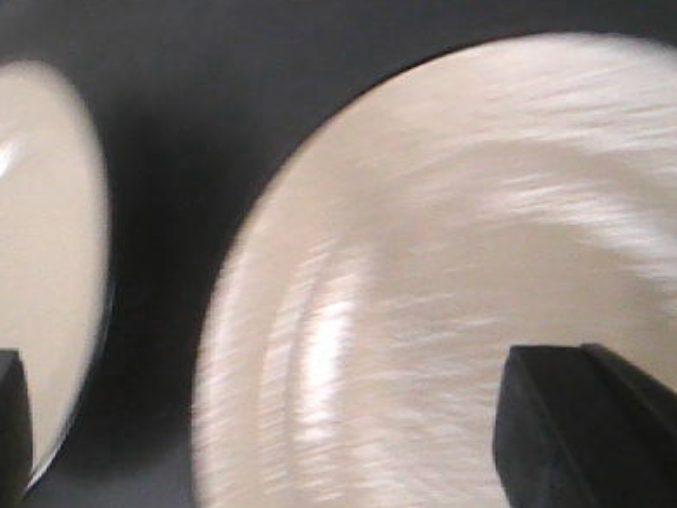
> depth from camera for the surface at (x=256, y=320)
30.7 centimetres
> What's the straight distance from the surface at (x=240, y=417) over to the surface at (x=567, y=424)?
21.6 centimetres
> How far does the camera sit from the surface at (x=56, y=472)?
44.4 centimetres
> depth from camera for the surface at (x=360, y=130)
28.5 centimetres
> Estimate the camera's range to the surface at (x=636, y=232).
22.9 centimetres
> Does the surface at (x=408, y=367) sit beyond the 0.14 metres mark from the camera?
yes
